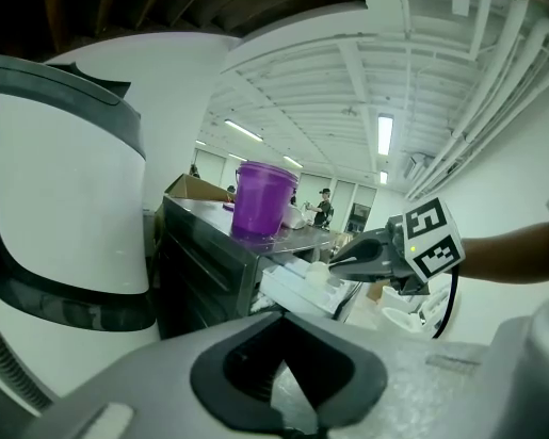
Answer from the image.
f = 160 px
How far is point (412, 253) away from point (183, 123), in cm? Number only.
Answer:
178.3
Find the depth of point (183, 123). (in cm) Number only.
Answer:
128.6
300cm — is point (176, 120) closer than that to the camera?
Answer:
yes
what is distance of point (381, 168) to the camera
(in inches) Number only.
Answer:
144.0
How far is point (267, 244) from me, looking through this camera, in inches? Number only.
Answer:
13.1
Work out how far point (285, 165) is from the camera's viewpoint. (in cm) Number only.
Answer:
504.8
